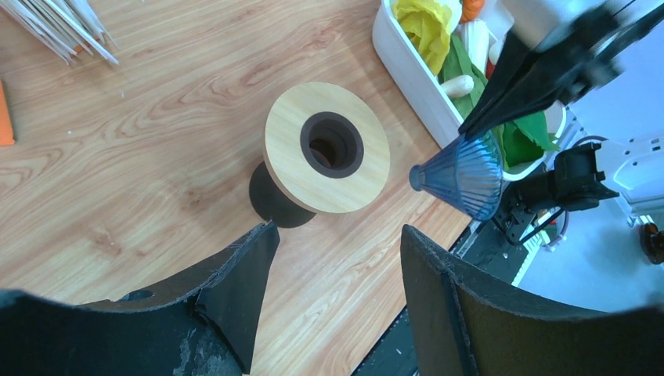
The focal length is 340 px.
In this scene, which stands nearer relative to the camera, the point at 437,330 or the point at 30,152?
the point at 437,330

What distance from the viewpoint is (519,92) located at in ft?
0.857

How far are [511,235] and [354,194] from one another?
392 mm

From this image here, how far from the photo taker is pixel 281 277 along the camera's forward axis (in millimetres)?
391

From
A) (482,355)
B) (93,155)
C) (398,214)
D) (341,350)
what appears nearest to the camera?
(482,355)

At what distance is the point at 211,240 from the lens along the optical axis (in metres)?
0.368

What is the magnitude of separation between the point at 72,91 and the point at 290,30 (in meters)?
0.279

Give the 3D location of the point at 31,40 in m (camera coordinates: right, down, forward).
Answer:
(-0.309, -0.152, 0.338)

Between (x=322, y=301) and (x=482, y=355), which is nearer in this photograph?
(x=482, y=355)

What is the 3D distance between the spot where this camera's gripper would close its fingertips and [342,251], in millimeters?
290

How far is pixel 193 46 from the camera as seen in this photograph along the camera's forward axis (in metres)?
0.412

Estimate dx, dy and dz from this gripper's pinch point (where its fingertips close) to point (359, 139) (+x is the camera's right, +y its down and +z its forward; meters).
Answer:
(0.020, -0.064, 0.157)

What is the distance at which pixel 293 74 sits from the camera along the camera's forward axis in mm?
466

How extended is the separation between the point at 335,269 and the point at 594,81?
0.315 m

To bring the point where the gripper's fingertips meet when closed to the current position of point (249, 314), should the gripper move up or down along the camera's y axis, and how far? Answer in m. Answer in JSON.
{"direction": "down", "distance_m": 0.023}

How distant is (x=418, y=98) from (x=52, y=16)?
1.411ft

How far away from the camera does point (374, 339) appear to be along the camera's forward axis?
1.390ft

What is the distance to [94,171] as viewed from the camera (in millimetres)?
335

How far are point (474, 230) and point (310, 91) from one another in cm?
37.7

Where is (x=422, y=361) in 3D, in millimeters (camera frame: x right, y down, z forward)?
(28, 56, 110)

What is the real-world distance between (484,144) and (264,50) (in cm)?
30.7

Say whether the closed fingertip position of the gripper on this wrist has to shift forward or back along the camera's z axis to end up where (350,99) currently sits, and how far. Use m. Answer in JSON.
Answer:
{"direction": "forward", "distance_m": 0.166}

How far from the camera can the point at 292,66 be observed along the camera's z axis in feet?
1.535

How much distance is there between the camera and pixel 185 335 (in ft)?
0.209

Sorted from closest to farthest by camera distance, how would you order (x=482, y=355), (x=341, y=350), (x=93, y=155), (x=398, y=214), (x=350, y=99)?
1. (x=482, y=355)
2. (x=350, y=99)
3. (x=93, y=155)
4. (x=341, y=350)
5. (x=398, y=214)

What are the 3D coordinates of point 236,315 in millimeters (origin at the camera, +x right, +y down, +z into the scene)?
(-29, 36, 97)
